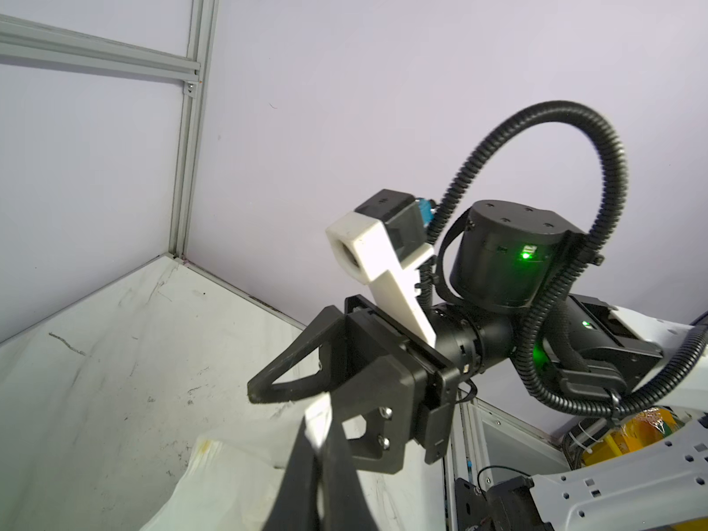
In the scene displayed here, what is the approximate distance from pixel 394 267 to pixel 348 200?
46.0 cm

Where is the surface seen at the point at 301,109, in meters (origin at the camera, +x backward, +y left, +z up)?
(-0.554, 0.103, 0.275)

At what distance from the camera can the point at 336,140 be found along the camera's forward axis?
0.564 m

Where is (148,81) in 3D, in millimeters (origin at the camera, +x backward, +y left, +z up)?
(-467, 349, 291)

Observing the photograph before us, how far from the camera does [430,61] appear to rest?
49.2 cm

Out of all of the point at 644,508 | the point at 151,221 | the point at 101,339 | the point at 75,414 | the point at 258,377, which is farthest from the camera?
the point at 151,221

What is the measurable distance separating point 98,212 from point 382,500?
2.122 feet

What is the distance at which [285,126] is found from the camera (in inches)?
22.44

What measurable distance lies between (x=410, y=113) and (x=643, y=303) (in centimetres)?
52.2

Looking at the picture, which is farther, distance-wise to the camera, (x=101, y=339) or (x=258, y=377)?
(x=101, y=339)

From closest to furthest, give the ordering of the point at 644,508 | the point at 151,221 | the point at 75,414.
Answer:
the point at 644,508
the point at 75,414
the point at 151,221

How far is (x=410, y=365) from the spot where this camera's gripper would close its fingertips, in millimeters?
84

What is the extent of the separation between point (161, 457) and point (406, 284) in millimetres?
422

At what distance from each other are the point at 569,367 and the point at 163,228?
2.485 ft

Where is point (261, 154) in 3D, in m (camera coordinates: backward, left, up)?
(-0.600, 0.195, 0.215)

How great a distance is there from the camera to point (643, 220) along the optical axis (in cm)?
53.7

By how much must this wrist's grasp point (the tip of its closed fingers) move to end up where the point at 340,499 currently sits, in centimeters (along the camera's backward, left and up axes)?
(3.1, -0.8, 0.4)

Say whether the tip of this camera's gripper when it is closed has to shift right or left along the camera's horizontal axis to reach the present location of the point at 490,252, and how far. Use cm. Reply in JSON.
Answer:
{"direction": "right", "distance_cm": 10.3}

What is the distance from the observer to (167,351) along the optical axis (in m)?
0.493

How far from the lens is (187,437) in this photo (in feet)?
1.342

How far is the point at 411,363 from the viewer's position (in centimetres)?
16.9

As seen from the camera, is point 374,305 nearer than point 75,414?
Yes

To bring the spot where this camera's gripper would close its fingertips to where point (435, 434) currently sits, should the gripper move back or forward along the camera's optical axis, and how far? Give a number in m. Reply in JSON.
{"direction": "forward", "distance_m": 0.083}

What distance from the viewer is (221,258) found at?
2.370ft

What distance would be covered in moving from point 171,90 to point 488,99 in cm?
55.6

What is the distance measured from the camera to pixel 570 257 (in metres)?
0.208
